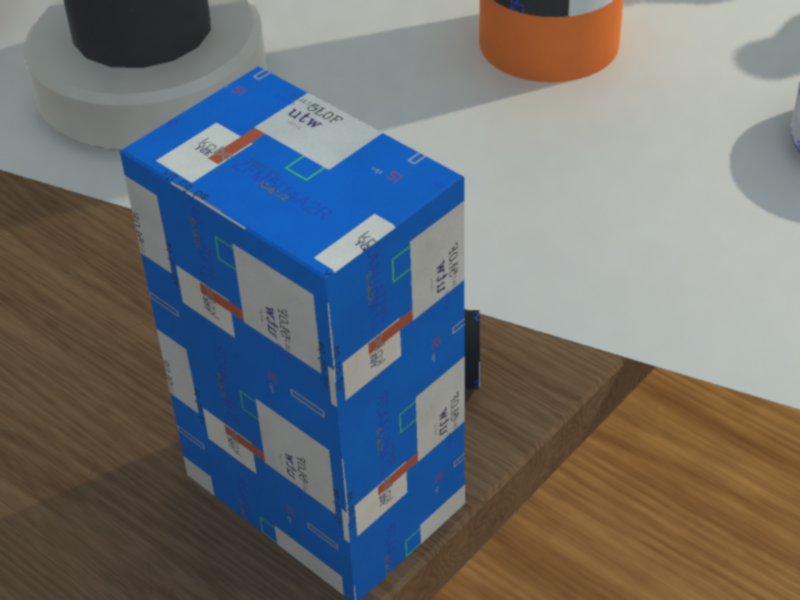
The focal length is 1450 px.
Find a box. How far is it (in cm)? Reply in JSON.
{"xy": [308, 321], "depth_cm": 43.7}
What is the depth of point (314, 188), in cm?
44.5
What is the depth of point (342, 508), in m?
0.492
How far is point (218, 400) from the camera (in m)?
0.515
